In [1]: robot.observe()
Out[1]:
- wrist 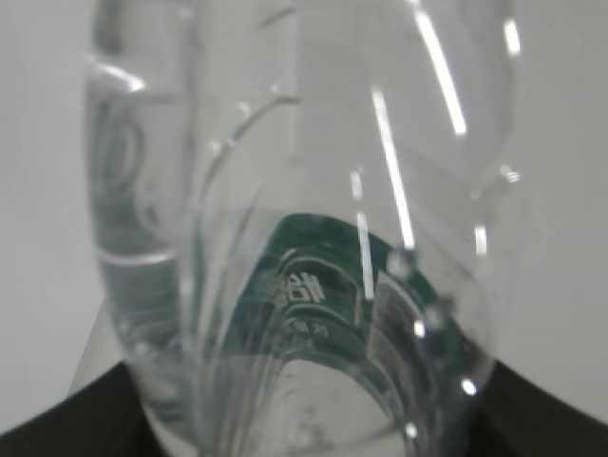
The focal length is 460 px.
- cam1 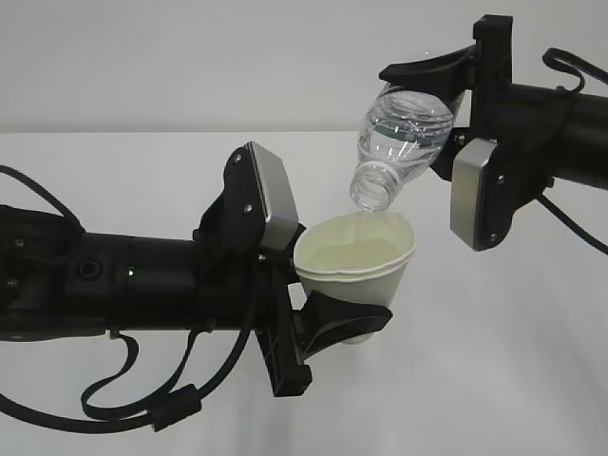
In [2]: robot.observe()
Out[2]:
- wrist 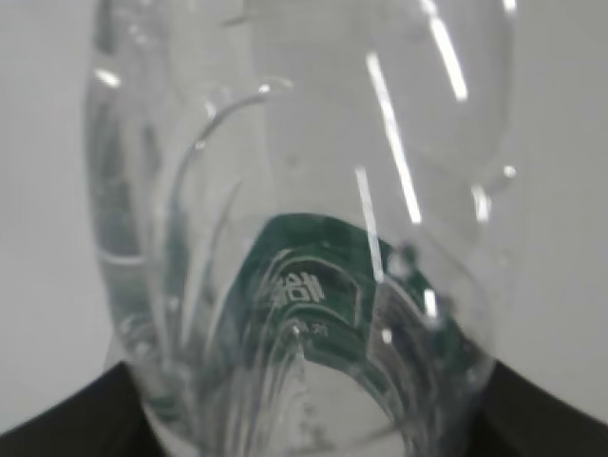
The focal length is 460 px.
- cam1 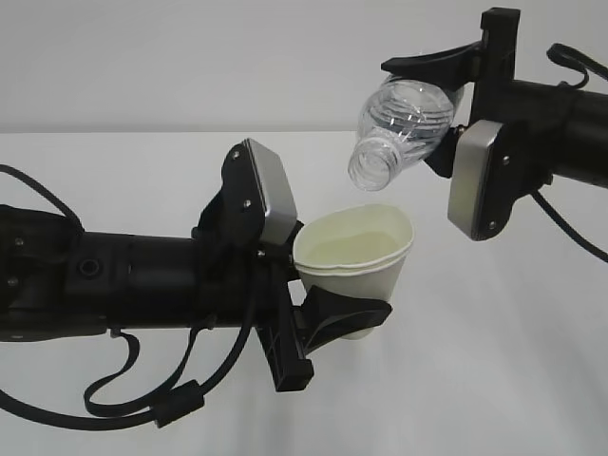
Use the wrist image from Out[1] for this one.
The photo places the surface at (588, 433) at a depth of 2.4 inches.
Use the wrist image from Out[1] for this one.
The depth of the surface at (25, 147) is 14.8 inches.
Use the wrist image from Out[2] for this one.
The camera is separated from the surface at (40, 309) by 15.8 inches.
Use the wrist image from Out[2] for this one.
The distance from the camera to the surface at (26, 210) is 15.3 inches.
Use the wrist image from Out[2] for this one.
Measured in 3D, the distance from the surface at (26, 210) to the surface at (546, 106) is 16.6 inches.
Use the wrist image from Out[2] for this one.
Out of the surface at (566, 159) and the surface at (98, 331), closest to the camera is the surface at (566, 159).
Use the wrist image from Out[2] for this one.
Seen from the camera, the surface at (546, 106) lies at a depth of 14.0 inches.
